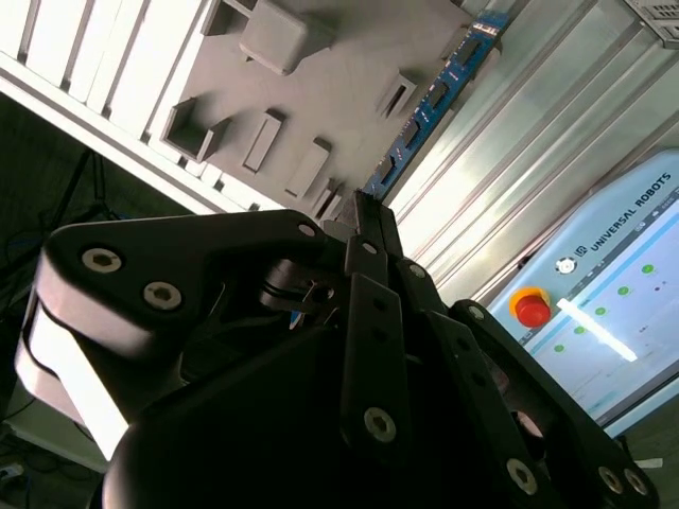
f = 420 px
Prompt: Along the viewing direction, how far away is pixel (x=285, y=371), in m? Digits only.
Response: 0.074

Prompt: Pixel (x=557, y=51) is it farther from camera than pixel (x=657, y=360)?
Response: no

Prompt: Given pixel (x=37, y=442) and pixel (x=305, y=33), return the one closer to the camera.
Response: pixel (x=305, y=33)

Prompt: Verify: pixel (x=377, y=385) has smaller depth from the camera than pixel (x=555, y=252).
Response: yes

